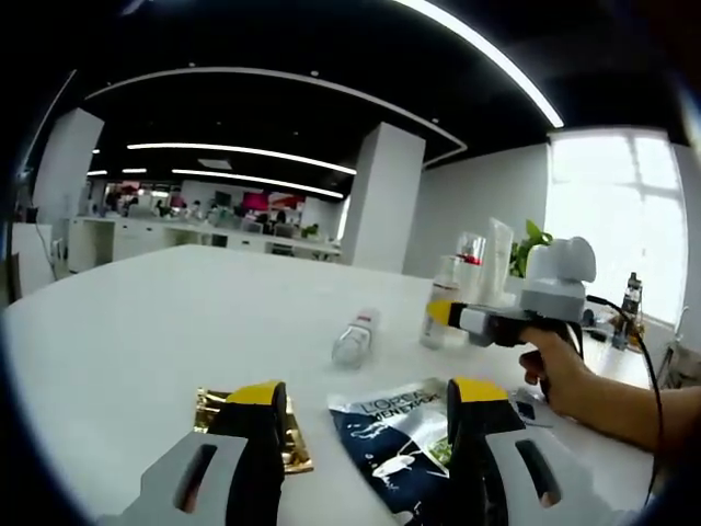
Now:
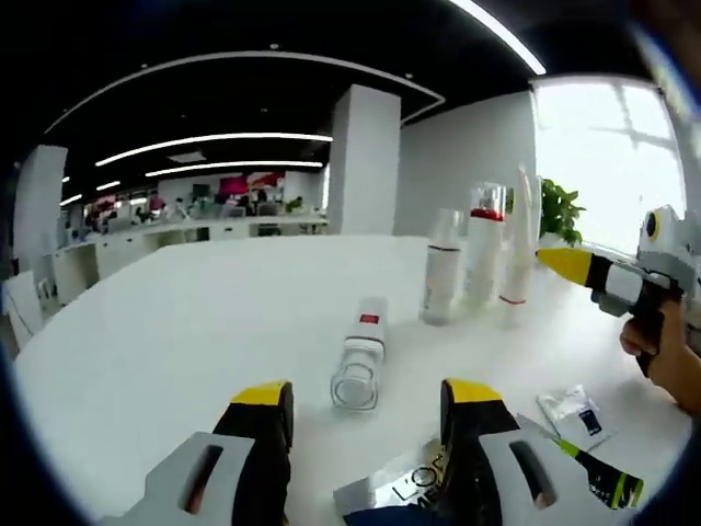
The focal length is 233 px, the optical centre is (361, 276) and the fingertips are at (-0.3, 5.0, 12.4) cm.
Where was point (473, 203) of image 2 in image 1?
[458, 249]
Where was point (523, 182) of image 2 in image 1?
[493, 234]
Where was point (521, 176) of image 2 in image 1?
[494, 229]
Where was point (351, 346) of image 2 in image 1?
[342, 341]
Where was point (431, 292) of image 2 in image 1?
[432, 321]
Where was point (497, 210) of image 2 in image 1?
[476, 257]
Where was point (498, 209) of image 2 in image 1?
[477, 256]
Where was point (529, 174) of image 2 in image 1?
[502, 228]
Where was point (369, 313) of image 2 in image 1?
[364, 316]
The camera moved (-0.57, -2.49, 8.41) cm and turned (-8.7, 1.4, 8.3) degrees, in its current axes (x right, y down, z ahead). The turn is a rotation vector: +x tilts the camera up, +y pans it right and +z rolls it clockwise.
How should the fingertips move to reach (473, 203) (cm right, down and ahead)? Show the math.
In image 1: (458, 249)
Lens distortion: too large to triangulate
Estimated depth ~ 26.5 cm
Right of the camera ~ 14.4 cm
Down from the camera ~ -9.5 cm
Offset = (right, down, depth) - fingertips = (14.4, -9.5, 26.5) - (-0.3, 5.0, 12.4) = (14.7, -14.5, 14.1) cm
Would closing now pinch that exact spot? no
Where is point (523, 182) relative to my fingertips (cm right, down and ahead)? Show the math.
In image 1: (493, 234)
Lens distortion: too large to triangulate
Estimated depth ~ 18.5 cm
Right of the camera ~ 16.8 cm
Down from the camera ~ -9.9 cm
Offset = (right, down, depth) - fingertips = (16.8, -9.9, 18.5) - (-0.3, 5.0, 12.4) = (17.1, -14.9, 6.1) cm
Would closing now pinch that exact spot? no
